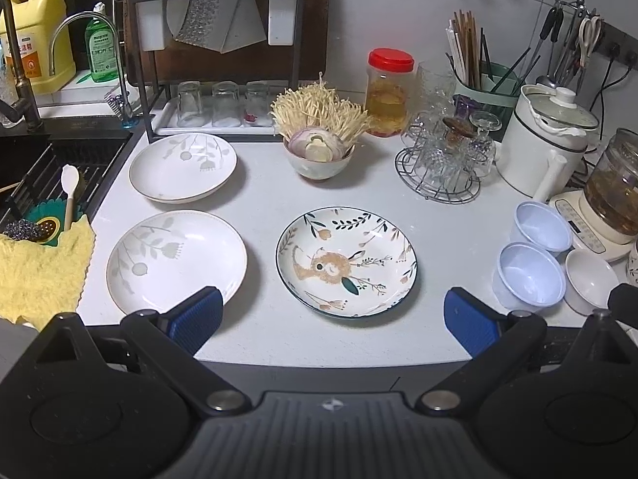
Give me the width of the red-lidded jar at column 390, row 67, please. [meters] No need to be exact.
0.09m.
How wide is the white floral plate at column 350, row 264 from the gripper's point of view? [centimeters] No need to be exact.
18cm.
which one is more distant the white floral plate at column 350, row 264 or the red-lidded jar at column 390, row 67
The red-lidded jar.
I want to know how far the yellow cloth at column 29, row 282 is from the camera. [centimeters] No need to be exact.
38cm.
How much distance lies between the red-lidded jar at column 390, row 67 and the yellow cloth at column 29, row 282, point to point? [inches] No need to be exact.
29in.
